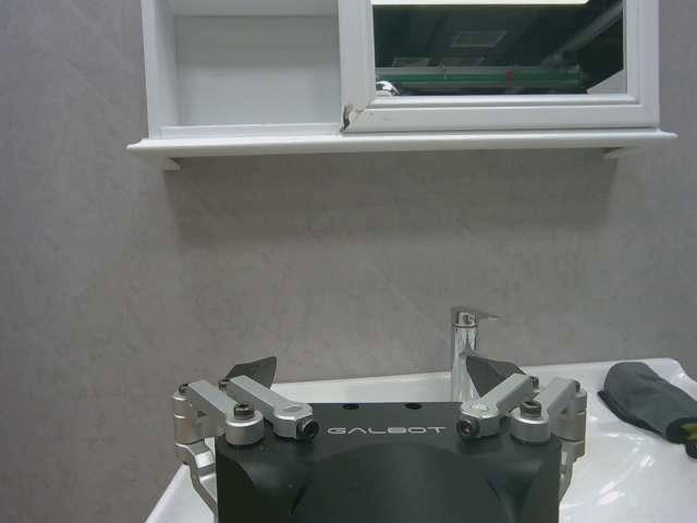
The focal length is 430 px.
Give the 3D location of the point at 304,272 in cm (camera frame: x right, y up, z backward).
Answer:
(-7.2, -1.1, -68.3)

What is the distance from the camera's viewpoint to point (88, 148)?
0.650 m

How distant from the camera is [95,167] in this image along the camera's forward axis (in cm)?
65.1

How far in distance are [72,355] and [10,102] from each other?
1.295 feet

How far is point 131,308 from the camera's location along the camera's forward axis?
0.665 meters

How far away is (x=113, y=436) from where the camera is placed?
0.673 m

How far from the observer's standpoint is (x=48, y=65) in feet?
2.102

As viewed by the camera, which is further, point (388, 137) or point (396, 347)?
point (396, 347)

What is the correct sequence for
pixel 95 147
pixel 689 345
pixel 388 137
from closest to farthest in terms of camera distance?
pixel 388 137 < pixel 95 147 < pixel 689 345

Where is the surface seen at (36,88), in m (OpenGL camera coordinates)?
(-0.475, 0.268, -0.640)

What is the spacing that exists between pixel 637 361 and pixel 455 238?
402 mm

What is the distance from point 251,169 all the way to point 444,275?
35.5cm

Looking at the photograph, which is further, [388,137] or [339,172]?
[339,172]

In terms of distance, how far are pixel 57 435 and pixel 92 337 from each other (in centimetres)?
16.7

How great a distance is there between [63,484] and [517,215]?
0.855 metres

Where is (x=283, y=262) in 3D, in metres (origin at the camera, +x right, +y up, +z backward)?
(-0.105, 0.006, -0.680)

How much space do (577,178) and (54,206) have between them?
33.27 inches

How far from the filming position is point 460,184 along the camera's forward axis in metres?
0.699

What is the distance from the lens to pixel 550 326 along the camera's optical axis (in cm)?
72.8

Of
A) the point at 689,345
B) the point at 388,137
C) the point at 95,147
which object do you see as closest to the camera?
the point at 388,137

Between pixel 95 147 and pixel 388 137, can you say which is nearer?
pixel 388 137

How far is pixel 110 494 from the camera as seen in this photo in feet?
2.221

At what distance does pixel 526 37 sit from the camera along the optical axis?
63.6 cm
